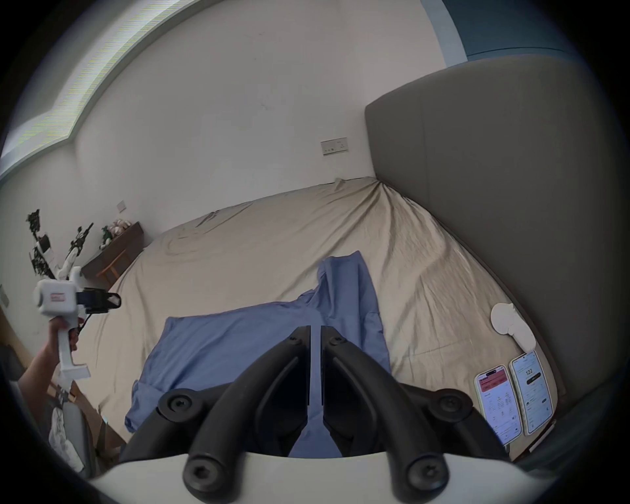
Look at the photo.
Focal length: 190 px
**Question:** Estimate the camera's range to pixel 336,113. [centimeters] Just the number.
**Answer:** 101.5

**Question:** Estimate the camera's range to pixel 340,148. [centimeters] Just the number.
**Answer:** 115.5

**Question:** Estimate the camera's range to pixel 334,156. [centimeters] Just the number.
**Answer:** 118.8

